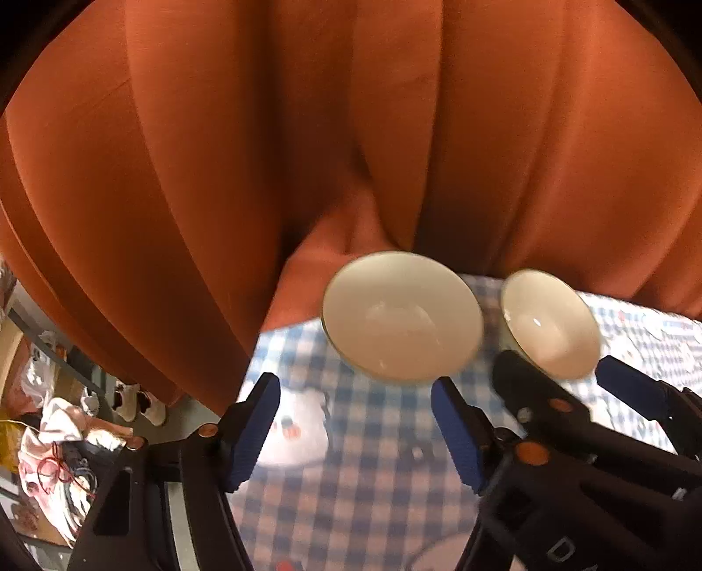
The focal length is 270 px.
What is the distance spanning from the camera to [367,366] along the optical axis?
0.647 feet

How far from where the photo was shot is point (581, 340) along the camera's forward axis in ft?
0.656

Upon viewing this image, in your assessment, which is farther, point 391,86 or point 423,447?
point 423,447

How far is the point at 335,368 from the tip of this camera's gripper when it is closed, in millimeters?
121

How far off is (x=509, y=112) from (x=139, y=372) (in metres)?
0.878

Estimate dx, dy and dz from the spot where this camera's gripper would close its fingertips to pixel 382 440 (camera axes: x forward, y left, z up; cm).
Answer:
(7.6, -2.5, -7.7)

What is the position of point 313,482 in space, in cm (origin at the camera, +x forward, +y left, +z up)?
(18.3, 3.2, -14.1)

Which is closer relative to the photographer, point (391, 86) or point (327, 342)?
point (391, 86)

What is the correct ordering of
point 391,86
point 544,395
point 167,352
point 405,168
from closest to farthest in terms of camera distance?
1. point 544,395
2. point 391,86
3. point 405,168
4. point 167,352

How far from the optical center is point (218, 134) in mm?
177

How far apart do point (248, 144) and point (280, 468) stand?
29.4 centimetres

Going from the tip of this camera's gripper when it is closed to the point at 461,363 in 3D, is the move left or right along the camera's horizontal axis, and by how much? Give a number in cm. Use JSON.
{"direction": "right", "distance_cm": 7.7}

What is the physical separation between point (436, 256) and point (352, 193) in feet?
0.387

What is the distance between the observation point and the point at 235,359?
1.390 ft

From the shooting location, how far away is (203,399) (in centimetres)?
56.7

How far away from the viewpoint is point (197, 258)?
244 mm

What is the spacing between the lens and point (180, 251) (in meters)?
0.236

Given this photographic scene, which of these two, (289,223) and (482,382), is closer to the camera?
(482,382)

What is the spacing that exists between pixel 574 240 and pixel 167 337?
0.615 metres

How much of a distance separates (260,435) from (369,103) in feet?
0.644

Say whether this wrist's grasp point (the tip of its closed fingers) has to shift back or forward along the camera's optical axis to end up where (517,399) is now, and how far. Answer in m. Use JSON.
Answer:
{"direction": "back", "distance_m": 0.055}

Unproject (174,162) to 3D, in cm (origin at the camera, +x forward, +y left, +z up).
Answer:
(16.5, 14.9, 12.0)

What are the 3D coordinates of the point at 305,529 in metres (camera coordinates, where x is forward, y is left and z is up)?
(0.157, 0.038, -0.174)

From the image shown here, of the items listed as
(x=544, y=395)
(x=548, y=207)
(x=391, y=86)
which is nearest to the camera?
(x=544, y=395)

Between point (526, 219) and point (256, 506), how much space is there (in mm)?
375

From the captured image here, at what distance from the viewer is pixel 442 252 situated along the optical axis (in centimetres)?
28.6

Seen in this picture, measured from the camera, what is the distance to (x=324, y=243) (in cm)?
32.6
